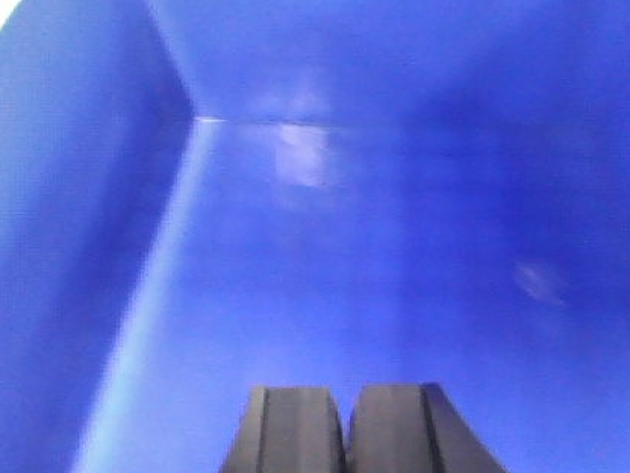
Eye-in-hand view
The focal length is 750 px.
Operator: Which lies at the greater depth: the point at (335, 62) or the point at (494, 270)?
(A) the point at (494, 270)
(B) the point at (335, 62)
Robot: B
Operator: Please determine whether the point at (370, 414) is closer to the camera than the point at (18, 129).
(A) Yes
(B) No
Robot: A
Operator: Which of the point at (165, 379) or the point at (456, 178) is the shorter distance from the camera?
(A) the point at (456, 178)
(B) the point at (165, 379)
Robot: B
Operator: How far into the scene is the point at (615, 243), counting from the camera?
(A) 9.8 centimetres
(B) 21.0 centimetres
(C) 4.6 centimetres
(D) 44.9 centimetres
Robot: D
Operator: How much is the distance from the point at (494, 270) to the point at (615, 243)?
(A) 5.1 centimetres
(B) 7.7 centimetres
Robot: B
